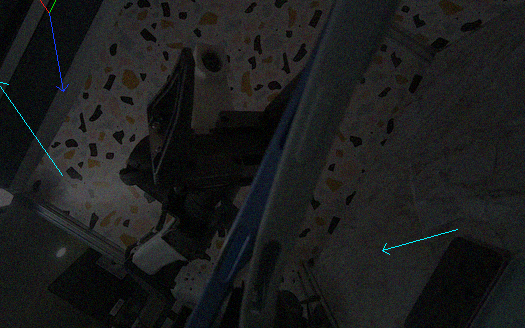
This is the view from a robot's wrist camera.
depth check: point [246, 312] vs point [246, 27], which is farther point [246, 27]
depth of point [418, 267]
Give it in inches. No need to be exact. 15
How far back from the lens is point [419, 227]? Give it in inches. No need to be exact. 16
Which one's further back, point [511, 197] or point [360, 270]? point [360, 270]
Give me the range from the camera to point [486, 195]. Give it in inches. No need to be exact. 13
